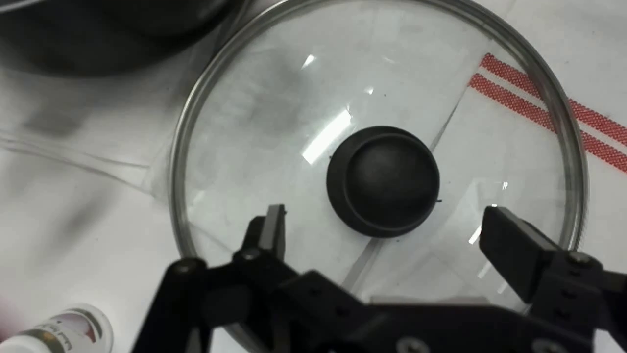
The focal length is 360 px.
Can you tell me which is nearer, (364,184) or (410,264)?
(364,184)

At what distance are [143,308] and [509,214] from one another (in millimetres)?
223

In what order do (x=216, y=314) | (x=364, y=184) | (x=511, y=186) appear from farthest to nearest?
(x=511, y=186), (x=364, y=184), (x=216, y=314)

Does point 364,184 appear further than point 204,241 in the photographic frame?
No

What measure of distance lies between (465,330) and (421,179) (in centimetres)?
11.5

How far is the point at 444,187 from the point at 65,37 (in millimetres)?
214

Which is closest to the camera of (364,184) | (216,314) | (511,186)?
(216,314)

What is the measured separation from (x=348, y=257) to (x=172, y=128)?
14.3 centimetres

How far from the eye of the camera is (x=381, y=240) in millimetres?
230

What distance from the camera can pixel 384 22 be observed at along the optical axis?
234 millimetres

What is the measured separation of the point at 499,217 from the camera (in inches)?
5.77

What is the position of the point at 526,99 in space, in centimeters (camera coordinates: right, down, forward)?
(13.5, -5.0, 22.9)

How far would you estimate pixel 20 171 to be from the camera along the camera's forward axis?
0.24m

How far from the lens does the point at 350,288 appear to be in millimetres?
230

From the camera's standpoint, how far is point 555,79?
0.738 ft

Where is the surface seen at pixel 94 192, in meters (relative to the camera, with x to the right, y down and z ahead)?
(-0.147, 0.010, 0.240)

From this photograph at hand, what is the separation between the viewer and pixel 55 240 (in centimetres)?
24.1

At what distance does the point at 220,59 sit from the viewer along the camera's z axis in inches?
9.22

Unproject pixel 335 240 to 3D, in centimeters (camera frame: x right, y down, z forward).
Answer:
(1.3, 4.0, 23.1)

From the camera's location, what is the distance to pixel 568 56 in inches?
9.03

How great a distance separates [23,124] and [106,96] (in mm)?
60

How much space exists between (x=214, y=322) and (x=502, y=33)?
0.24 m
